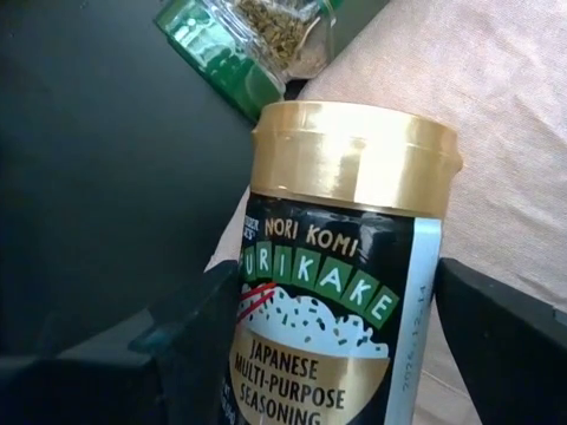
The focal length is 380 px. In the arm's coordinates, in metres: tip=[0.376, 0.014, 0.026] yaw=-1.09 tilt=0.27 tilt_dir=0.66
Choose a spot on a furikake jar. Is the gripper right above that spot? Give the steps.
Furikake jar: at (336, 283)
Going straight down, the gripper lands at: (343, 276)
Error right in the picture ~ -0.003 m
Error up in the picture ~ 0.006 m
Picture right, in the arm's axes = (cos(yaw), sin(yaw)) = (cos(-1.09), sin(-1.09)) = (0.462, -0.887)
Picture up, in the arm's axes = (-sin(yaw), cos(yaw)) = (0.887, 0.462)
Move = error right * picture right + error up * picture up = -0.003 * (0.462, -0.887) + 0.006 * (0.887, 0.462) = (0.004, 0.005) m
Goal = tip + move = (0.376, 0.014) + (0.004, 0.005) = (0.380, 0.019) m
Distance to move = sqrt(0.004**2 + 0.005**2) = 0.006 m
Lined up (within 0.02 m)? 0.006 < 0.02, so yes
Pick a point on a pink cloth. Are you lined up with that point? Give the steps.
Pink cloth: at (543, 154)
Going straight down, the gripper lands at: (343, 276)
Error right in the picture ~ 0.069 m
Error up in the picture ~ 0.037 m
Picture right, in the arm's axes = (cos(yaw), sin(yaw)) = (cos(-1.09), sin(-1.09)) = (0.462, -0.887)
Picture up, in the arm's axes = (-sin(yaw), cos(yaw)) = (0.887, 0.462)
Move = error right * picture right + error up * picture up = 0.069 * (0.462, -0.887) + 0.037 * (0.887, 0.462) = (0.065, -0.044) m
Goal = tip + move = (0.376, 0.014) + (0.065, -0.044) = (0.441, -0.030) m
Distance to move = sqrt(0.065**2 + (-0.044)**2) = 0.078 m
Lined up (within 0.02 m)? 0.078 >= 0.02, so no
